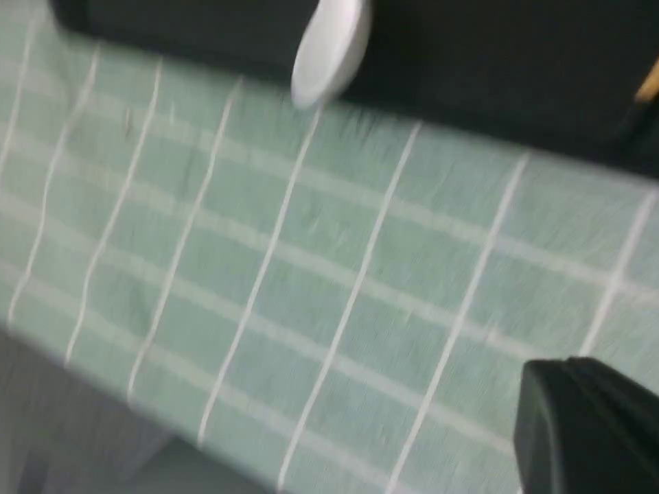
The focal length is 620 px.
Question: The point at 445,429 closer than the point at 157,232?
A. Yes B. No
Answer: A.

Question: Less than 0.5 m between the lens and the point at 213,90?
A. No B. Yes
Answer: B.

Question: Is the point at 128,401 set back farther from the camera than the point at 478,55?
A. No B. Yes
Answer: B.

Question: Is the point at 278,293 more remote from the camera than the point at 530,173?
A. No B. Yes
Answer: B.

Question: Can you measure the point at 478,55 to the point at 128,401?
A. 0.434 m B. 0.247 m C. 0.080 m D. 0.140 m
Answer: B.

